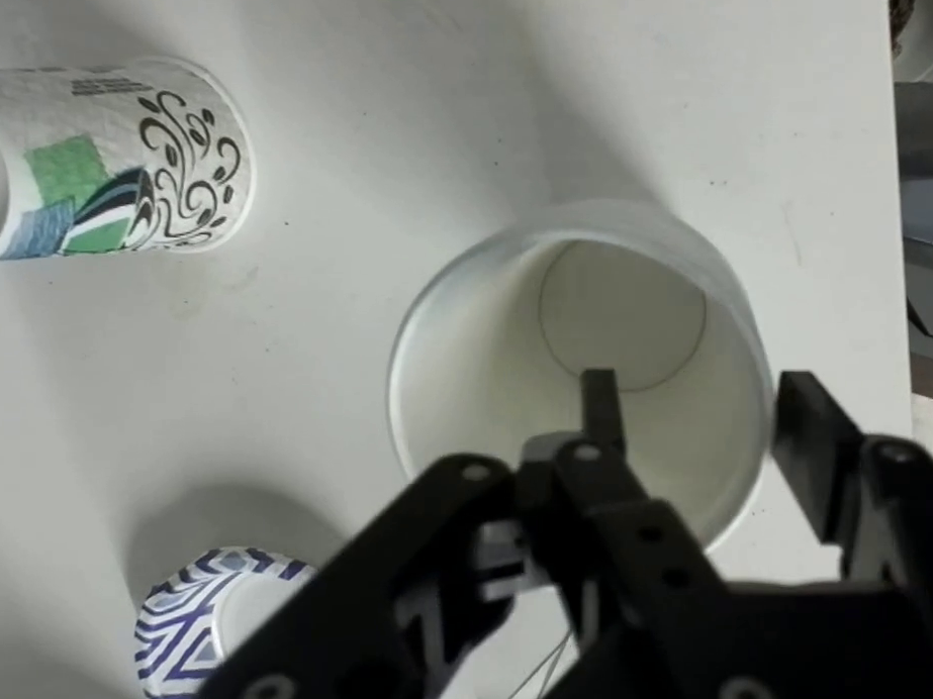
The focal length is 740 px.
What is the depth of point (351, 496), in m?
0.383
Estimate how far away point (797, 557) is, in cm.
34.6
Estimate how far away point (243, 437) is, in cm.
38.6
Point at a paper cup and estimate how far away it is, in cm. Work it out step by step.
Position in the image: (75, 161)
Edges: (74, 69), (83, 253)
Span in pixels = √((83 - 74)² + (253 - 69)²) = 184 px
Real span ≈ 6.8 cm
Distance = focal length × real span / span in pixels = 740 × 6.8 / 184 = 27.3 cm
